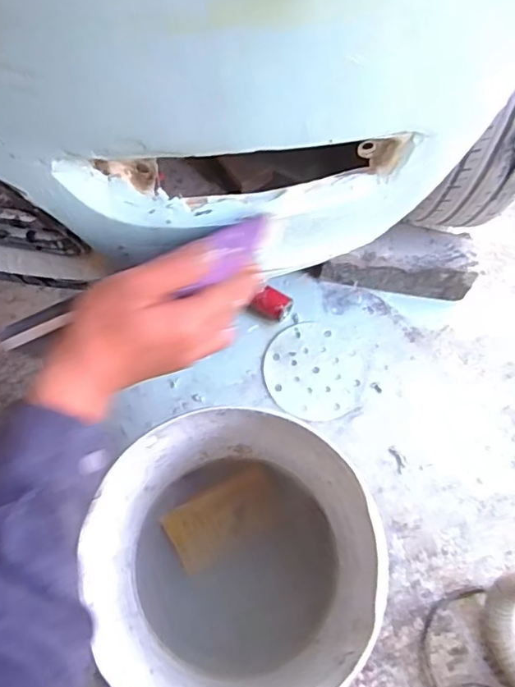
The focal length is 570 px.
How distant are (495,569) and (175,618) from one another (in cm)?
39.8

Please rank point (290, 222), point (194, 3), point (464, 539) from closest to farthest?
point (194, 3), point (290, 222), point (464, 539)

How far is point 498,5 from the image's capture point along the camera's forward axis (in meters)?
0.354

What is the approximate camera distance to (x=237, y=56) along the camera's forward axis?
320mm

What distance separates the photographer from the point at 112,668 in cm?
45.4

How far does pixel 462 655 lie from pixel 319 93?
2.137 ft

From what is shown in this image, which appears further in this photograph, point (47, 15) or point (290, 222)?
point (290, 222)

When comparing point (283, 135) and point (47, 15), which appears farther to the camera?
point (283, 135)

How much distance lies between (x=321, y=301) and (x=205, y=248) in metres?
0.445

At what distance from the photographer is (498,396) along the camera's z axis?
796mm

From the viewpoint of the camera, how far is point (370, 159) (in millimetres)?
449

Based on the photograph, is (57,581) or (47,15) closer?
(47,15)

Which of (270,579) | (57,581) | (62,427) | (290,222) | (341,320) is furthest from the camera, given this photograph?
(341,320)

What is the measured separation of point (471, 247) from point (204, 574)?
567mm

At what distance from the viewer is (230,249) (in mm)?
424

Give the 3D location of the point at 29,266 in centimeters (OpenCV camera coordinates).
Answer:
(-20.6, -7.0, 50.6)

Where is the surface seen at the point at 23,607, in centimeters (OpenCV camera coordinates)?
(-13.3, 15.1, 32.3)

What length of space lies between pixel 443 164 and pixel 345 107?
0.134 m

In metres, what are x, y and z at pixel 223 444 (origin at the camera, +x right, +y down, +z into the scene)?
(-0.038, 0.111, 0.623)

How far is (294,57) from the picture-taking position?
32.6 cm

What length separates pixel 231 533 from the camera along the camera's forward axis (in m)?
0.659

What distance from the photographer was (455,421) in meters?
0.780

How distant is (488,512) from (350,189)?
496 mm
